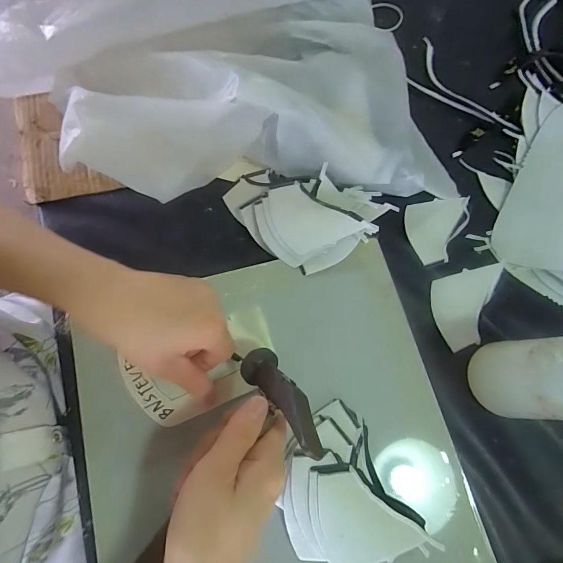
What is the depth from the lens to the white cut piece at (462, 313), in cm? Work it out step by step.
Opposite edges: (464, 270), (464, 348)
True size parallel to the image plane ≈ 7.6 cm
Size in the image = 348 - 270 = 78 px
Focal length ≈ 350 px
Depth = focal length * true size / size in the image = 350 * 7.6 / 78 = 34.1 cm
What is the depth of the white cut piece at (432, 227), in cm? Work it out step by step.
Opposite edges: (436, 198), (436, 262)
True size parallel to the image plane ≈ 6.7 cm
Size in the image = 262 - 198 = 64 px
Depth = focal length * true size / size in the image = 350 * 6.7 / 64 = 36.6 cm
